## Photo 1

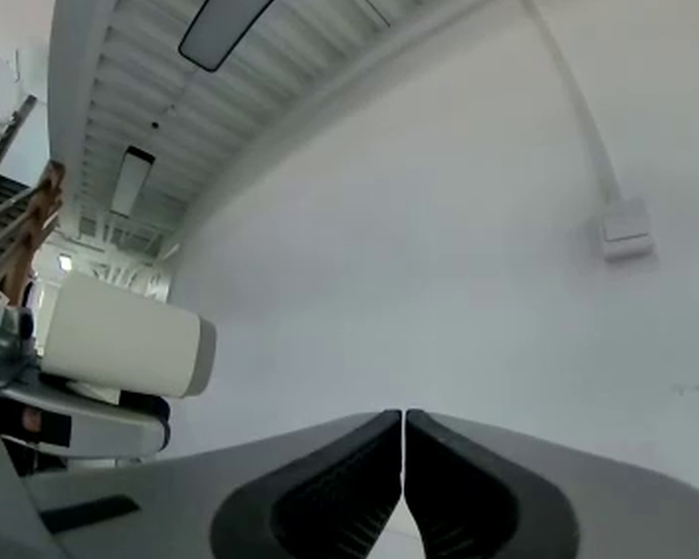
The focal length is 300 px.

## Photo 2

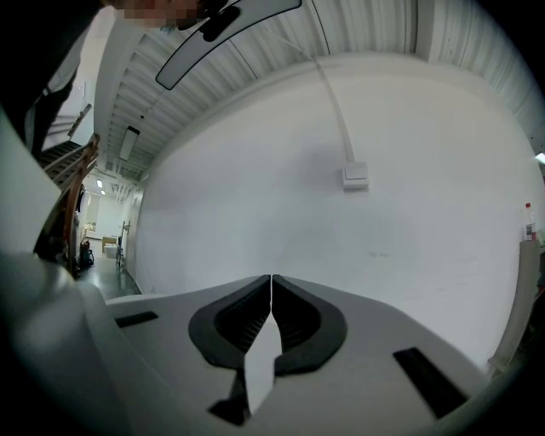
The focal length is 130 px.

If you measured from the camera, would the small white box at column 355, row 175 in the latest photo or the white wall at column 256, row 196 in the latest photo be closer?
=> small white box
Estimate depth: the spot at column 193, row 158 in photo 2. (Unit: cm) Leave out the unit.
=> 92.5
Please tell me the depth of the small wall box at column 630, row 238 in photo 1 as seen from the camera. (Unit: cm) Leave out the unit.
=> 30.6
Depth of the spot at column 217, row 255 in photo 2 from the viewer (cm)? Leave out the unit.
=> 59.3
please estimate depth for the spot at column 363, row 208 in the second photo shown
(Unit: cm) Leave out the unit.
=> 36.4
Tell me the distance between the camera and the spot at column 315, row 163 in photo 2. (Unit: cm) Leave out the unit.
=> 46.4
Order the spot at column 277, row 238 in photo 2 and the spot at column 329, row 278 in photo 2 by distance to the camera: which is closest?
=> spot at column 329, row 278 in photo 2
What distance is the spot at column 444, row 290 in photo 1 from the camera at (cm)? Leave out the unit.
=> 57.7
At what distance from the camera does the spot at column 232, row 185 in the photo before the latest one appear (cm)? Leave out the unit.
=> 184.7
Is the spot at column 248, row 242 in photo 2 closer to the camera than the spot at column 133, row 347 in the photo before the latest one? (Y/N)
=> N.
